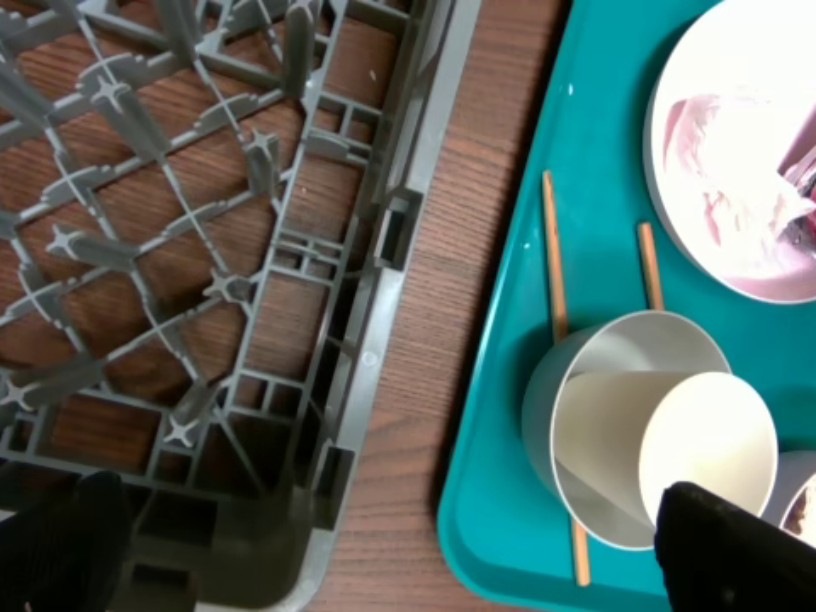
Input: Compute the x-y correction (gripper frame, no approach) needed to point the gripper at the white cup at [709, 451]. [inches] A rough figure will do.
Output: right: 5, down: 3
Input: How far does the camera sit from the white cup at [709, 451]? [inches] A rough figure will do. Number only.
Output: 9
